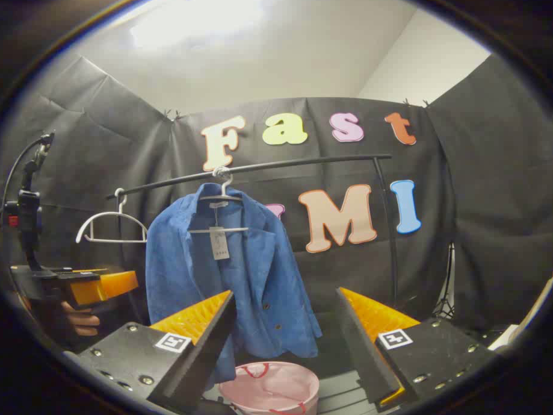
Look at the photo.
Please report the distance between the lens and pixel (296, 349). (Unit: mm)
507 millimetres
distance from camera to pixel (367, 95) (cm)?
171.9 centimetres
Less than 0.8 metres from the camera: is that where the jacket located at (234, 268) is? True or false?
True
